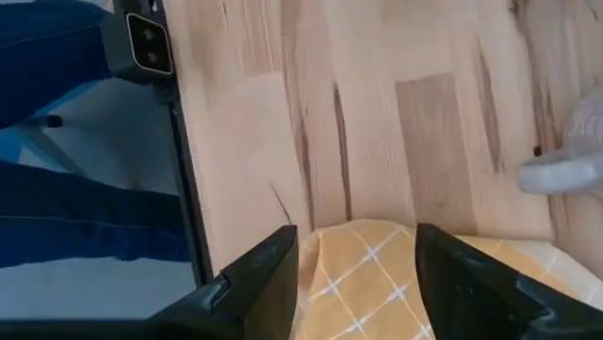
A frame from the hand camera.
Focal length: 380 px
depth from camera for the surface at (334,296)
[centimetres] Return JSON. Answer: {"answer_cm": 23.4}
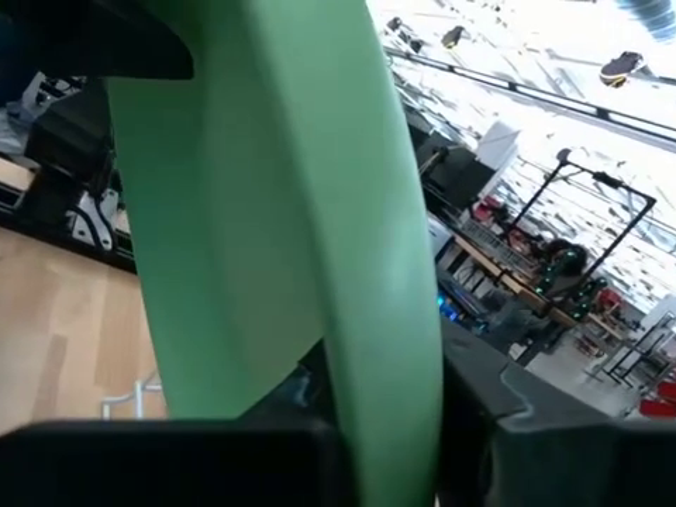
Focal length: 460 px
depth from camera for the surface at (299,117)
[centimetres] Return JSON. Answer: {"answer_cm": 6.2}
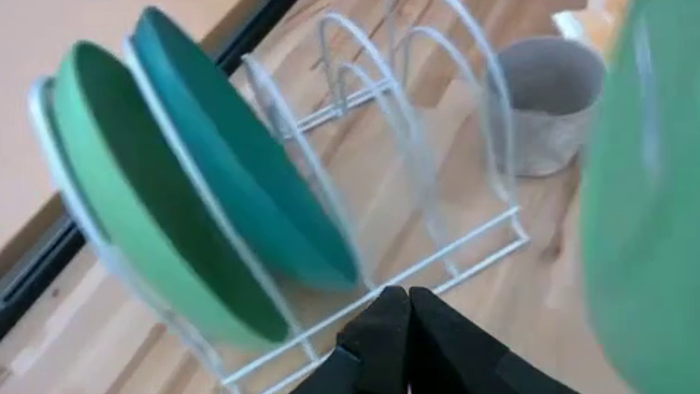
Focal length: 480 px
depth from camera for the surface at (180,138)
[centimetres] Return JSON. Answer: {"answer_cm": 25.9}
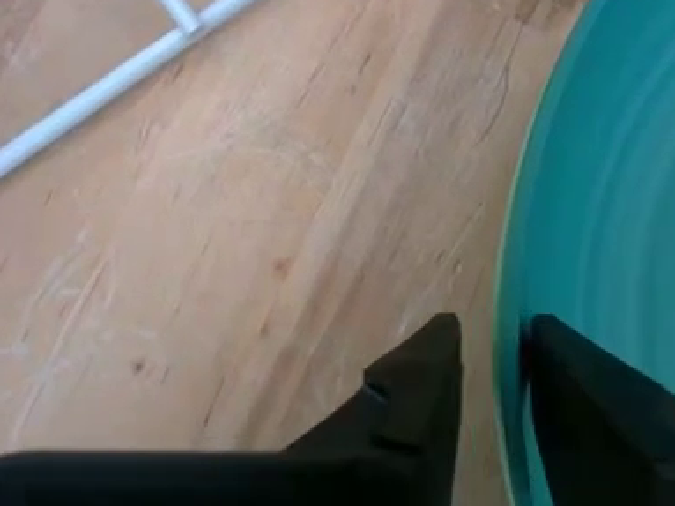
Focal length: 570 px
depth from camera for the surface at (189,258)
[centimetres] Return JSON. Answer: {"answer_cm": 14.8}
